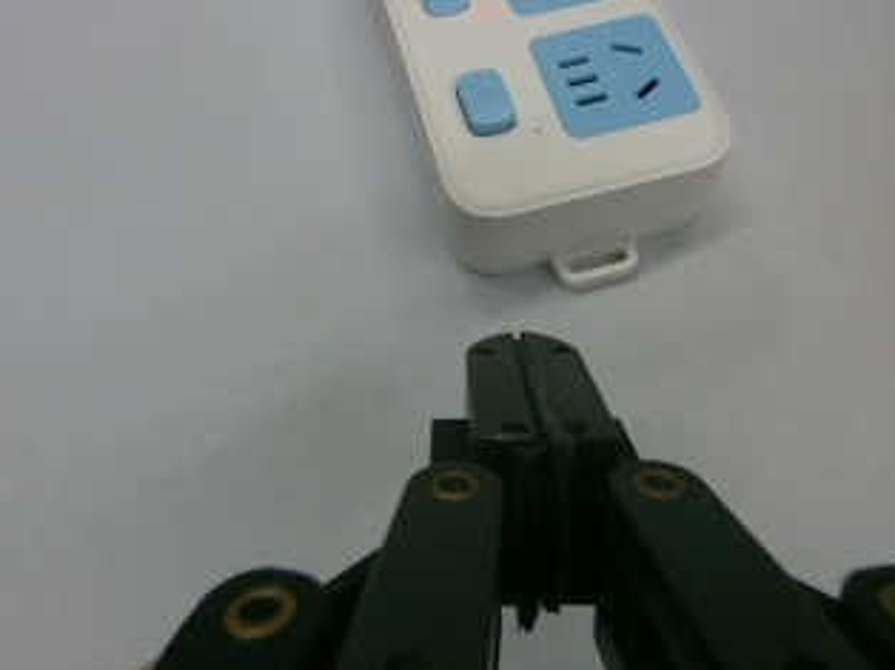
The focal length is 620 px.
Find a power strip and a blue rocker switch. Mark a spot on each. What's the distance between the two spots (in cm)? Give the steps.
Power strip: at (565, 109), depth ≈ 14.9 cm
Blue rocker switch: at (483, 92), depth ≈ 15.1 cm
Gap in the image plane ≈ 2.0 cm
Depth gap = 15.1 - 14.9 = 0.2 cm
Straight-line distance = √(gap in the image plane² + depth gap²) = √(2.0² + 0.2²) = 2.0 cm
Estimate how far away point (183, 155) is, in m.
0.184
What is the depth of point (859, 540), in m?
0.137
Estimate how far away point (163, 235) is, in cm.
17.3
